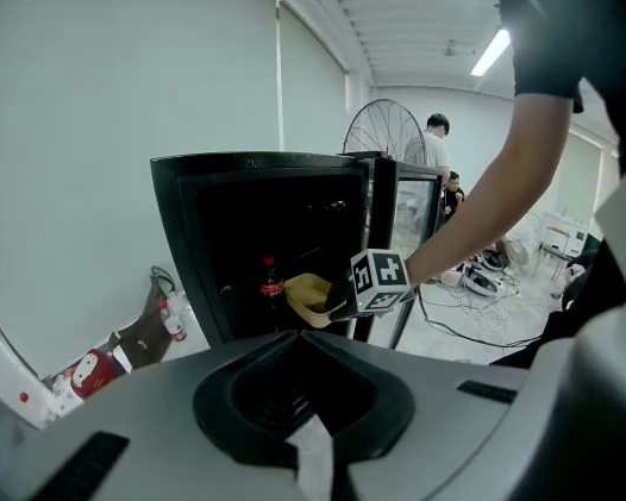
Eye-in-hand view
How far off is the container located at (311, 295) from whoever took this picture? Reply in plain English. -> It's roughly 51.7 centimetres from the lens.
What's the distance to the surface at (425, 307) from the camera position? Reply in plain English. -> Close to 138.5 centimetres.
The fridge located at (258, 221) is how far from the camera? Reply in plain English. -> Maybe 48.2 centimetres.
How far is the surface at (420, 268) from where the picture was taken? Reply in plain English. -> Somewhere near 26.5 centimetres.
